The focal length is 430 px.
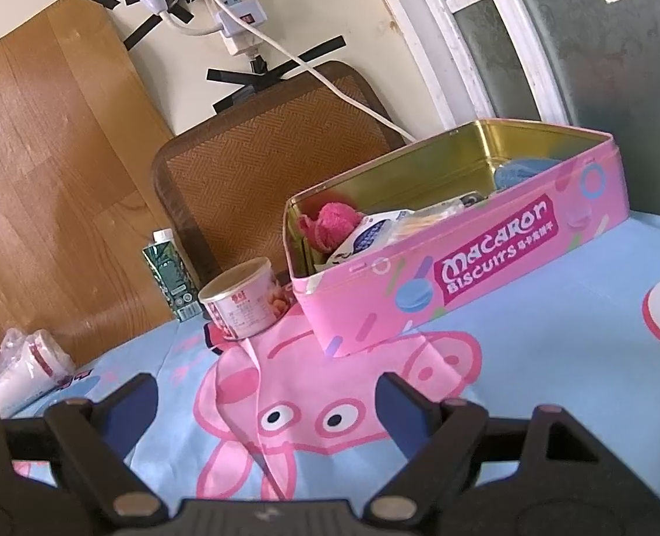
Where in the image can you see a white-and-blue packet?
[384,235]

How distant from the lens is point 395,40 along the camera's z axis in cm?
64.9

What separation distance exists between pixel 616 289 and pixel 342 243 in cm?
31.0

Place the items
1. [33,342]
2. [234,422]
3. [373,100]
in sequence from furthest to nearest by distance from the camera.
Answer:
[373,100] > [33,342] > [234,422]

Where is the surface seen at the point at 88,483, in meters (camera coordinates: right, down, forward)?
(-0.037, 0.035, 0.055)

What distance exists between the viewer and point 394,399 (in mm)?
117

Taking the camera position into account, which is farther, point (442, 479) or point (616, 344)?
point (616, 344)

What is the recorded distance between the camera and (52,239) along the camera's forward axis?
1.918ft

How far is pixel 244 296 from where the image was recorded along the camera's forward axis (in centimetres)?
41.8

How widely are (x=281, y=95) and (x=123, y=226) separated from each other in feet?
1.024

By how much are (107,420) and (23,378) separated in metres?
0.584

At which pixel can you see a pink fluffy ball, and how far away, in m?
[331,224], 0.490 m

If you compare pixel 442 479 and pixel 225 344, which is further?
pixel 225 344

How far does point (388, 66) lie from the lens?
65.8cm

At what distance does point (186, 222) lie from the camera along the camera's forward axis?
61.9 cm

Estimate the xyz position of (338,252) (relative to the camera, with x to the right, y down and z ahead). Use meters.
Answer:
(0.010, -0.017, 0.475)

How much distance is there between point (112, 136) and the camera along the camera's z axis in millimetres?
564

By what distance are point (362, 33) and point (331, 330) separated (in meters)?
0.533

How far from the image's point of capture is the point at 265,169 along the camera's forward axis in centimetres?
62.2
